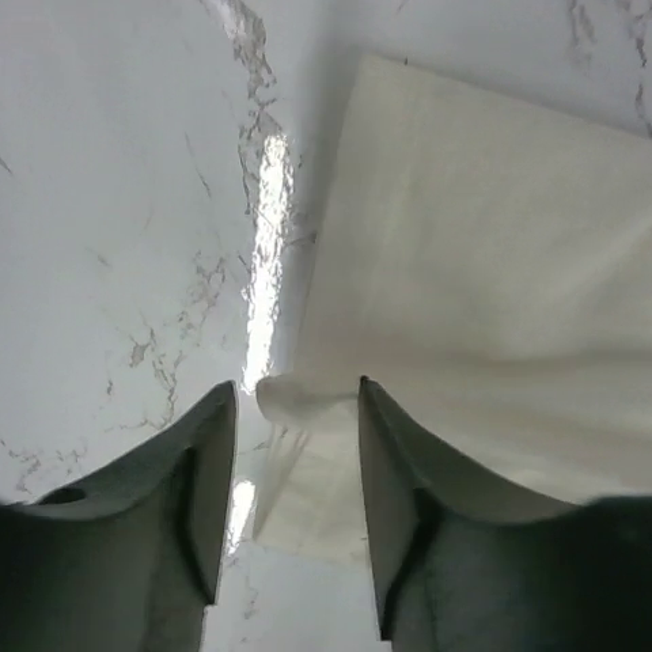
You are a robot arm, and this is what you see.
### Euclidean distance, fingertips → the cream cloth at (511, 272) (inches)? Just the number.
3.1

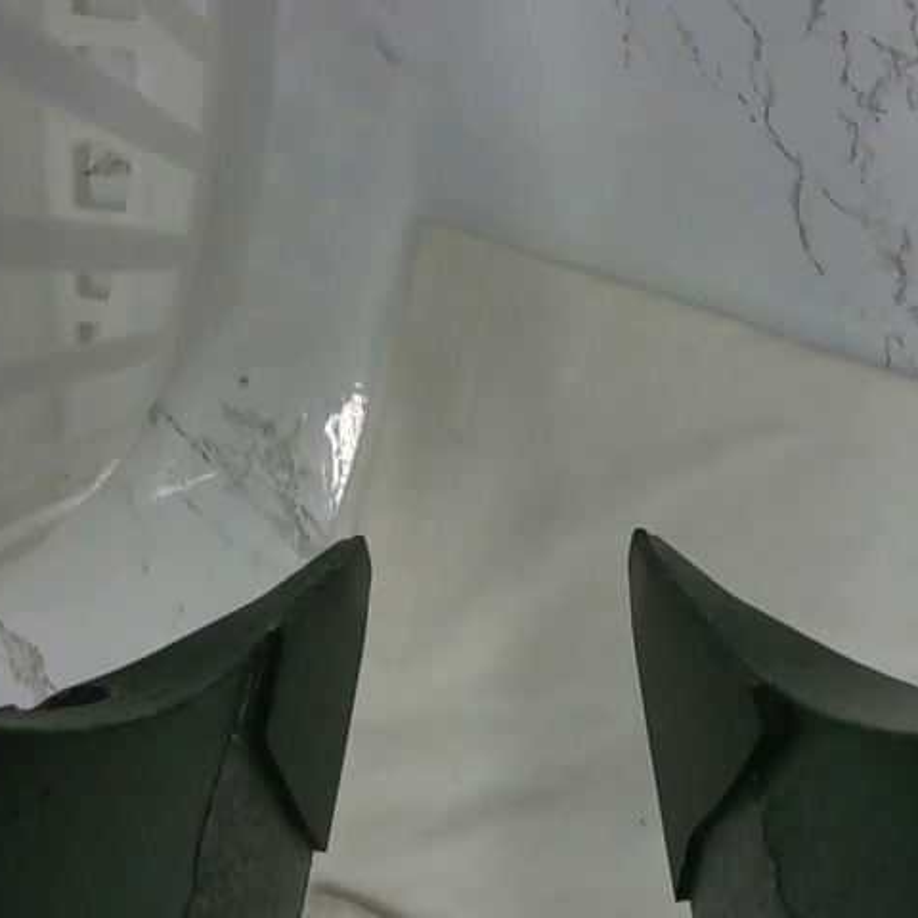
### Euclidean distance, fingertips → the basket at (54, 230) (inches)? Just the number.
5.5

